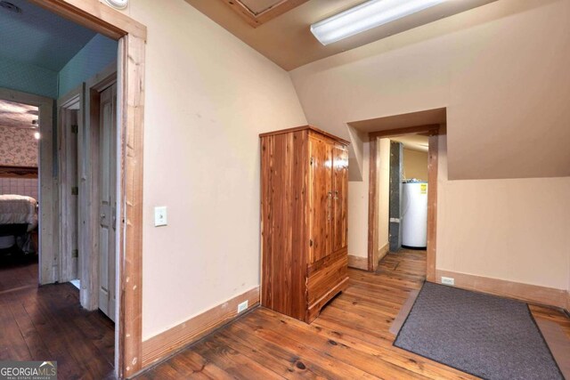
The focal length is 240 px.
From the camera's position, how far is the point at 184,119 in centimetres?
181

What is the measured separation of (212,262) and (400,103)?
98.1 inches

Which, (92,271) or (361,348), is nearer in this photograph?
(361,348)

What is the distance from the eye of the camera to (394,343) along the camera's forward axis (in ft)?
6.14

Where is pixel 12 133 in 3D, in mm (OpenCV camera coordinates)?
(-6069, -1252, 5371)

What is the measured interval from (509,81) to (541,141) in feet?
2.58

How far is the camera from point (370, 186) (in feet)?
11.8

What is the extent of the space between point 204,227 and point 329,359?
1340 millimetres

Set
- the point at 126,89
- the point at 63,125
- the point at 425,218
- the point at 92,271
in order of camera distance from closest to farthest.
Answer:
the point at 126,89, the point at 92,271, the point at 63,125, the point at 425,218

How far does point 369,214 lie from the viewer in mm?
3598

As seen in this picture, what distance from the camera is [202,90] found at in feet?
6.34

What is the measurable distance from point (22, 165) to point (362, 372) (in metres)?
7.56

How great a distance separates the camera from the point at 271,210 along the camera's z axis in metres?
2.41

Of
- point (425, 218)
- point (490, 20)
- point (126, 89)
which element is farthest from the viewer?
point (425, 218)

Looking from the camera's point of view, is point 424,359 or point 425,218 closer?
point 424,359

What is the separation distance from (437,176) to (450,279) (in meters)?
1.31

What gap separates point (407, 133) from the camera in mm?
3279

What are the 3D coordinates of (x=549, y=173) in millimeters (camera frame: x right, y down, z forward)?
(2800, -169, 2545)

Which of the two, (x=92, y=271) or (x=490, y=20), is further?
(x=92, y=271)

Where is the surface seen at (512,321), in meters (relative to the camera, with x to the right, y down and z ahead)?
(2.09, 1.21, 2.21)

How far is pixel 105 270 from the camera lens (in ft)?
7.41

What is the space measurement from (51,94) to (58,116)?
1.05 feet

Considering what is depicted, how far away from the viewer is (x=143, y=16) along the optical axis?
156 cm
